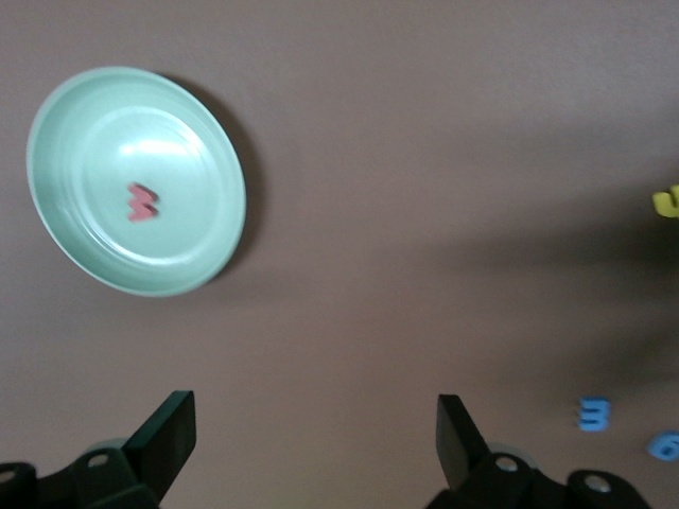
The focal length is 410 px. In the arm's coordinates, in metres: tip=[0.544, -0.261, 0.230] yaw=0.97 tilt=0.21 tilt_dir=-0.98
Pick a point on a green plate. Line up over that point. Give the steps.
Green plate: at (135, 175)
Spot straight below the gripper: (351, 254)
Offset right in the picture ≈ -0.198 m
Offset up in the picture ≈ 0.079 m
Picture right, in the arm's axes = (cos(yaw), sin(yaw)) = (cos(0.97), sin(0.97)) = (0.565, 0.825)
Picture up, in the arm's axes = (-sin(yaw), cos(yaw)) = (-0.825, 0.565)
Move = offset right * picture right + offset up * picture up = -0.198 * (0.565, 0.825) + 0.079 * (-0.825, 0.565) = (-0.177, -0.119) m
Target = tip + move = (0.544, -0.261) + (-0.177, -0.119) = (0.367, -0.380) m
Distance to move = sqrt((-0.177)^2 + (-0.119)^2) = 0.213 m
Lined up to begin with (within 0.02 m)? 0.213 >= 0.02, so no
